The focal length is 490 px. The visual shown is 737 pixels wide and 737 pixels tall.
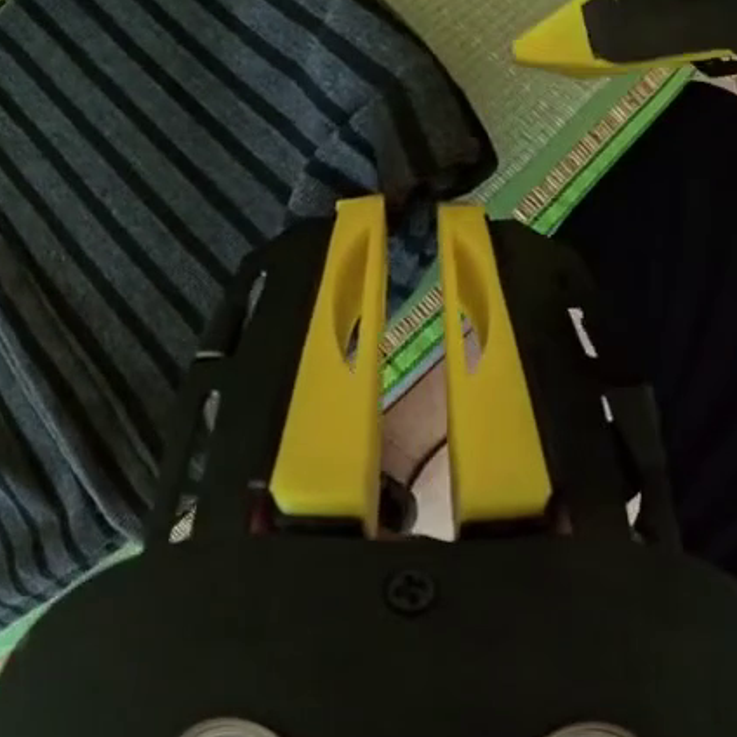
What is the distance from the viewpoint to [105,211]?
28.8 cm

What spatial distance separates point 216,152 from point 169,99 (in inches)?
2.11

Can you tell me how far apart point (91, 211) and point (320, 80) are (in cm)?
17.8

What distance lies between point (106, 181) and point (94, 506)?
0.719 ft

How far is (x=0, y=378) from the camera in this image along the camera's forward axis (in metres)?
0.318

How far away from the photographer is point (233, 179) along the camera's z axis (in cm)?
28.8

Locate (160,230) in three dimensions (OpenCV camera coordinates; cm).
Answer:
(-13.5, -8.2, 29.1)

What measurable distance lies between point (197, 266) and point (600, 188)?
12.30 inches

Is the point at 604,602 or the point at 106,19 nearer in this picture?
the point at 604,602

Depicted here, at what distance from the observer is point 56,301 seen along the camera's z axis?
289 mm

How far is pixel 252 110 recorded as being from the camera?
28.1 cm

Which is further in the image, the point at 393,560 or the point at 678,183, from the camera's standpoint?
the point at 678,183

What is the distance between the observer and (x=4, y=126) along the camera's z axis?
10.55 inches

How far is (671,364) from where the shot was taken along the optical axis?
322mm

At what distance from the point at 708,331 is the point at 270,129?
1.111 ft

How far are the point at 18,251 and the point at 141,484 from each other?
0.585ft

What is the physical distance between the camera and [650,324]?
13.03 inches

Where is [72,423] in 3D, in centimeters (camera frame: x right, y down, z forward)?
(-17.9, 4.3, 27.4)

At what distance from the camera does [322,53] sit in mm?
264

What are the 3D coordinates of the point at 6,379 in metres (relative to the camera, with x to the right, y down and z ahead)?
(-0.271, 0.027, 0.318)

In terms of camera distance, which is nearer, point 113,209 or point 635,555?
point 635,555
